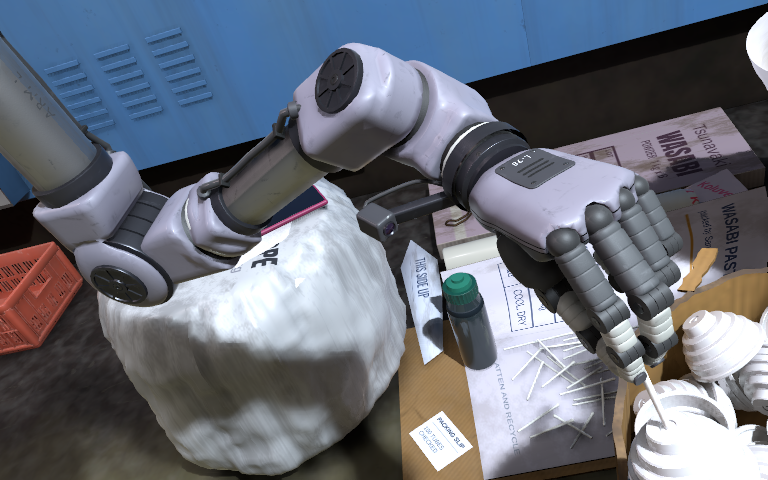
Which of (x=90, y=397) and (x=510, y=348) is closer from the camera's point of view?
(x=510, y=348)

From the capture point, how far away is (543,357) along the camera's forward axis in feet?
3.768

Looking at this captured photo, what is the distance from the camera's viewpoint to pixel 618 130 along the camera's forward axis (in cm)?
170.3

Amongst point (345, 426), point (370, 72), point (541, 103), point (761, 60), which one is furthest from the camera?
point (541, 103)

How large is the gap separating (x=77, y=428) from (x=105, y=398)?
0.088m

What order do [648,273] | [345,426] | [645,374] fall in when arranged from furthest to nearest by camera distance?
[345,426] → [645,374] → [648,273]

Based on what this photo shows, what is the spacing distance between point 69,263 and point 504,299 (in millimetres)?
1395

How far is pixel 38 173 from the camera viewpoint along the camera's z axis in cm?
49.1

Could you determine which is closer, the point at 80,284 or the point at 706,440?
the point at 706,440

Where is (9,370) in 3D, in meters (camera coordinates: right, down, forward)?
(-1.039, 0.362, 1.656)

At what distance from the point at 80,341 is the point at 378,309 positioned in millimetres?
1042

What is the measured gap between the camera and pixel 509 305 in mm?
1235

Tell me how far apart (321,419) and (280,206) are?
0.635 meters

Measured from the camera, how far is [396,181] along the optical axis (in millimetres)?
1825

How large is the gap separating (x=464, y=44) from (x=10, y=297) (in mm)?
1389

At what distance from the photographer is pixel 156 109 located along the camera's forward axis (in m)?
1.622

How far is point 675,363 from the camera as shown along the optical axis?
0.596 metres

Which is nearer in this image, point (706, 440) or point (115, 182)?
point (706, 440)

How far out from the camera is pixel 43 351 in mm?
1682

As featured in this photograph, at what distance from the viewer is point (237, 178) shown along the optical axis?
48.3 cm

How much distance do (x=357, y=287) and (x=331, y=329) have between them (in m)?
0.087

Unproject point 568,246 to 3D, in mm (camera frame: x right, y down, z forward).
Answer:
(95, 3, 308)

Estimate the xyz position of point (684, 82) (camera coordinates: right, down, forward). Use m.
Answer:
(0.813, -0.426, 1.615)
